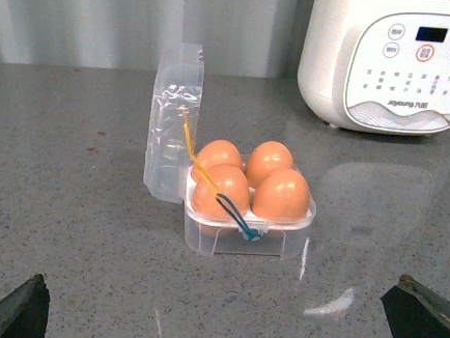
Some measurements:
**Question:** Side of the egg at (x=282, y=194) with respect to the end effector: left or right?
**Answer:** right

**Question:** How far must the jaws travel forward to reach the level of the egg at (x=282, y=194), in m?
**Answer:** 0.185 m

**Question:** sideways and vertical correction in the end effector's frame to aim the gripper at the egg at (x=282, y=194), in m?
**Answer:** right 0.066 m, then down 0.075 m

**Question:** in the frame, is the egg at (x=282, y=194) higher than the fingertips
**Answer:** yes

